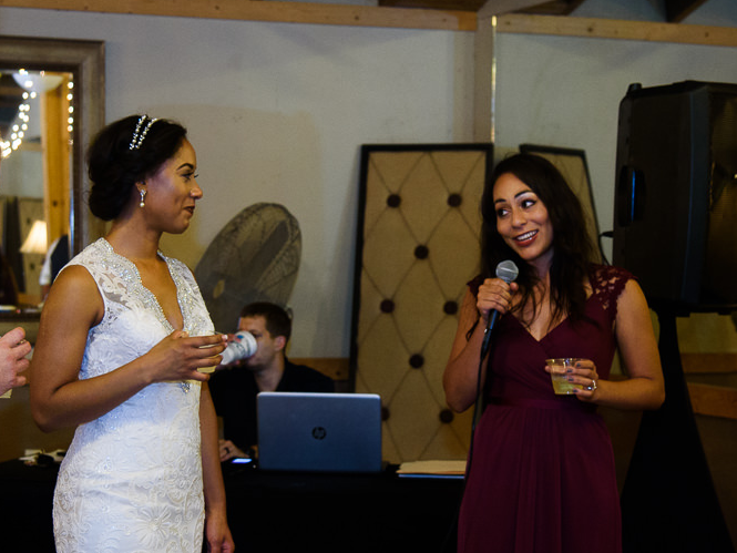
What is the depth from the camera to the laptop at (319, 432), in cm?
346.9
